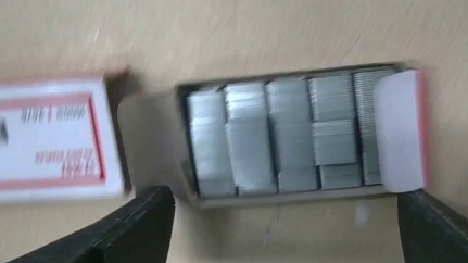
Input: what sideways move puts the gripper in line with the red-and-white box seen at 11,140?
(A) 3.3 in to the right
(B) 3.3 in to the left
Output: (B)
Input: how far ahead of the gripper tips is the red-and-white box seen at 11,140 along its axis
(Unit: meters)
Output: 0.009 m
